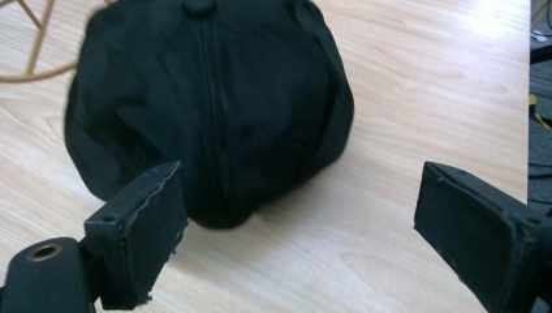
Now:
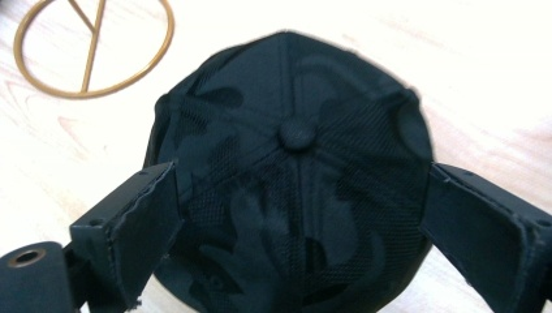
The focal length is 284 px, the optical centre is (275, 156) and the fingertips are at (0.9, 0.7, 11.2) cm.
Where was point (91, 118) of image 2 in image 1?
[35, 96]
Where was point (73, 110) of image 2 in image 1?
[16, 92]
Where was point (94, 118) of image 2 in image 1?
[38, 96]
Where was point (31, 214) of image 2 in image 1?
out of view
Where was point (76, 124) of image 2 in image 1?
[18, 103]
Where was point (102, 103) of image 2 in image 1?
[46, 83]
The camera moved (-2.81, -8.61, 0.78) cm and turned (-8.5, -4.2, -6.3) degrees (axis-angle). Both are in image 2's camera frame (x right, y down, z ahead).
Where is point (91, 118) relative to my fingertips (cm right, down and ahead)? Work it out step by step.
Same point in image 1: (35, 96)
Lens distortion: small
With the camera's turn undone = (35, 96) rotated by (8.5, 4.2, 6.3) degrees = (68, 30)
Disparity in y = 30 - 118 = -88 px
Pixels from centre = 30 - 156 = -126 px
Depth = (focal length * move down - pixels from centre * move ahead) / disparity = (284 * (-8.61) - (-126) * 0.78) / (-88) = (-2445.24 - (-98.28)) / (-88) = -2346.96 / (-88) = 26.7 cm
Right of the camera = (x - centre x) * depth / focal length = (91 - 275) * 26.7 / 284 = -17.3 cm
Down from the camera = (y - centre y) * depth / focal length = (118 - 156) * 26.7 / 284 = -3.6 cm
From the fingertips = (right, down, depth) - fingertips = (-17.3, -3.6, 26.7) - (0.9, 0.7, 11.2) = (-18.2, -4.3, 15.5) cm
Would closing now pinch that exact spot? no
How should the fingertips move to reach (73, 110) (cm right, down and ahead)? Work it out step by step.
Same point in image 1: (16, 92)
Lens distortion: small
With the camera's turn undone = (16, 92) rotated by (8.5, 4.2, 6.3) degrees = (50, 24)
Disparity in y = 24 - 110 = -86 px
Pixels from centre = 24 - 156 = -132 px
Depth = (focal length * move down - pixels from centre * move ahead) / disparity = (284 * (-8.61) - (-132) * 0.78) / (-86) = (-2445.24 - (-102.96)) / (-86) = -2342.28 / (-86) = 27.2 cm
Right of the camera: about -19.5 cm
Down from the camera: about -4.5 cm
From the fingertips = (right, down, depth) - fingertips = (-19.5, -4.5, 27.2) - (0.9, 0.7, 11.2) = (-20.4, -5.2, 16.0) cm
Would closing now pinch that exact spot? no
